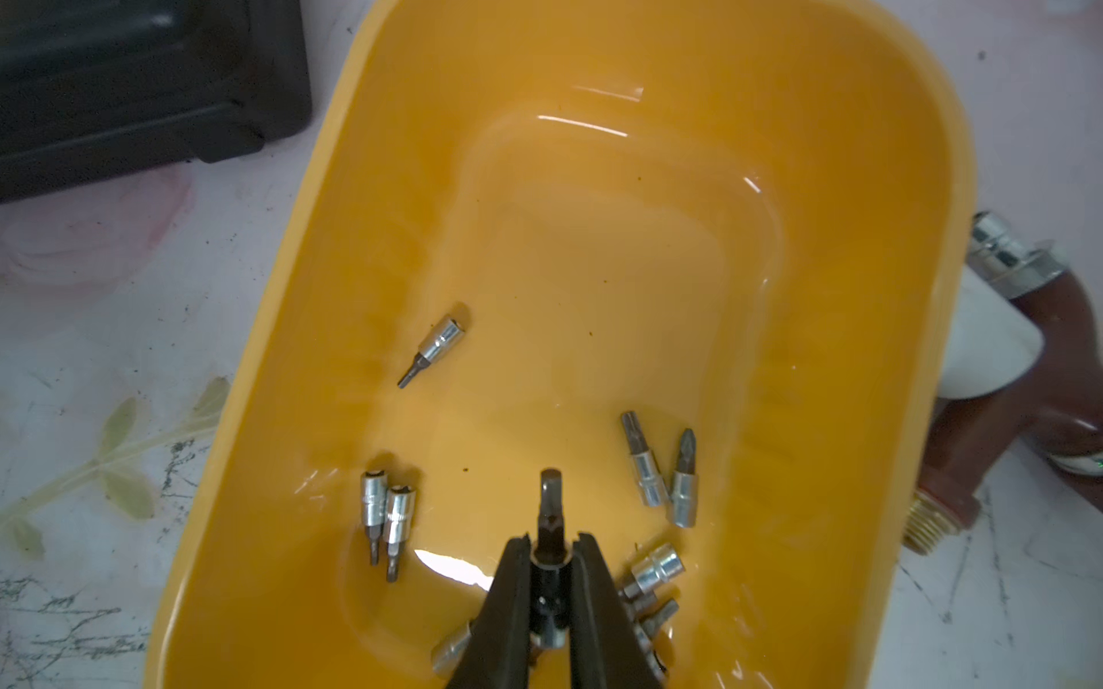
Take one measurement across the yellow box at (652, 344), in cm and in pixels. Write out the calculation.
Physical size ≈ 17.0 cm
Opposite edges: (249, 344), (942, 344)
Size in pixels = 942 − 249 = 693 px
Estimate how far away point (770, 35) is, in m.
0.110
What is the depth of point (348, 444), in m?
0.148
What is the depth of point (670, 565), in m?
0.142
